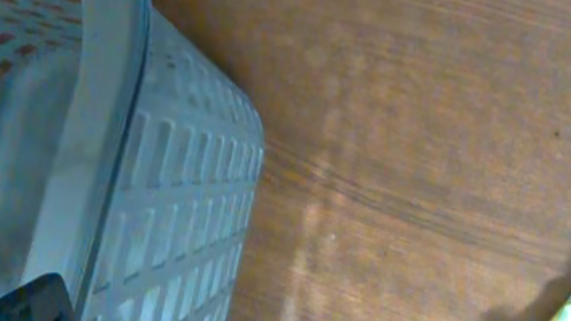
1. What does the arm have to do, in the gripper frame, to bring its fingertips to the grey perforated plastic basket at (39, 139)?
left: 0.247 metres, then down: 0.137 metres, then forward: 0.310 metres
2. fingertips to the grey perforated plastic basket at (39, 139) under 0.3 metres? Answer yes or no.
no
